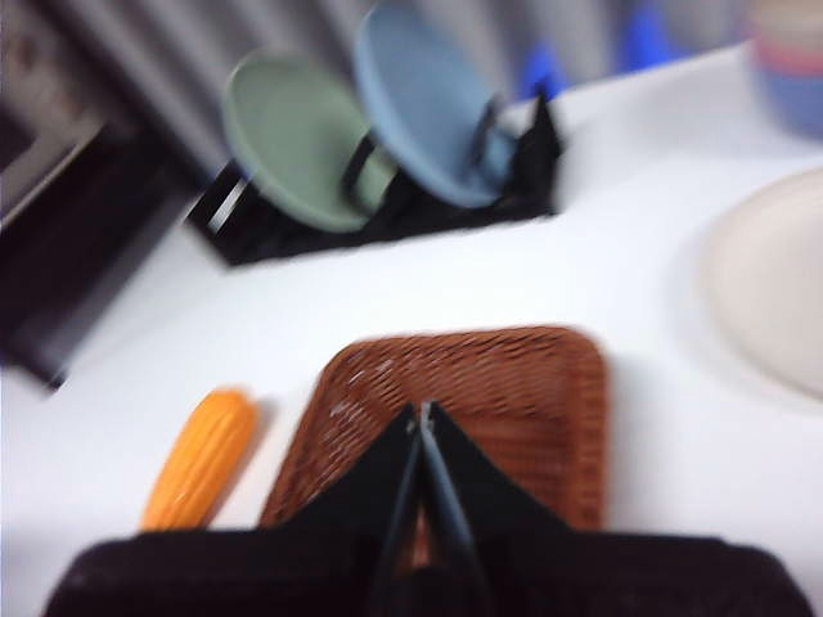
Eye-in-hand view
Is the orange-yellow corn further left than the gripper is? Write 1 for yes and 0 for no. 1
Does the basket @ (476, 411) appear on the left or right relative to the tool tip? Right.
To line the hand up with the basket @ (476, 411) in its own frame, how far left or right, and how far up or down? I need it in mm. Right 38 mm, down 141 mm.
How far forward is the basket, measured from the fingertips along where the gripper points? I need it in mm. 244 mm.
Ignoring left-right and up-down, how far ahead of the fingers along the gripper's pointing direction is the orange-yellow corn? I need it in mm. 258 mm.
